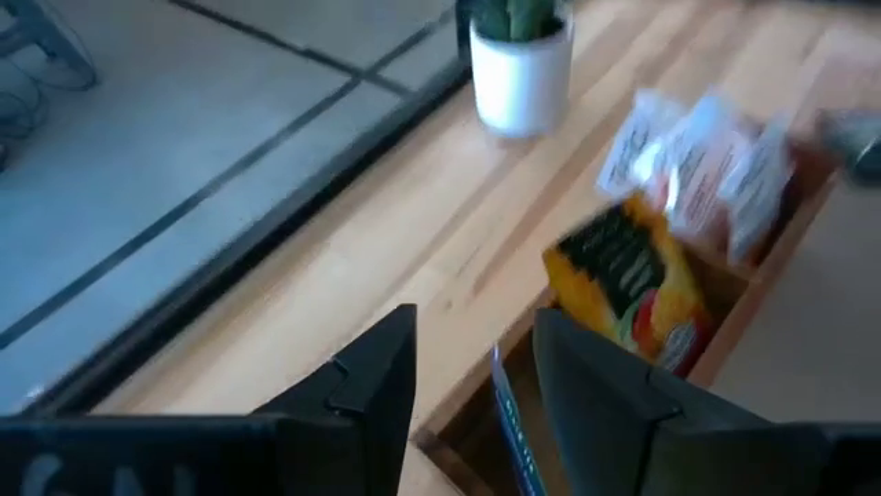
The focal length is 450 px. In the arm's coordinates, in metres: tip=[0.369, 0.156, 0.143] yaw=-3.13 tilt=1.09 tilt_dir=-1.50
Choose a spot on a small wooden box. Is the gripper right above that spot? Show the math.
Small wooden box: at (457, 427)
Spot straight below the gripper: (500, 484)
Gap right in the picture ~ -0.017 m
Gap up in the picture ~ 0.017 m
Picture right, in the arm's axes = (cos(yaw), sin(yaw)) = (cos(-3.13), sin(-3.13)) = (-1.000, -0.012)
Picture up, in the arm's axes = (-sin(yaw), cos(yaw)) = (0.012, -1.000)
Move = gap right * picture right + gap up * picture up = -0.017 * (-1.000, -0.012) + 0.017 * (0.012, -1.000) = (0.017, -0.017) m
Target = tip + move = (0.369, 0.156) + (0.017, -0.017) = (0.386, 0.139) m
Length of the move = sqrt(0.017**2 + (-0.017)**2) = 0.024 m
Lined up (within 0.02 m)? 0.024 >= 0.02, so no
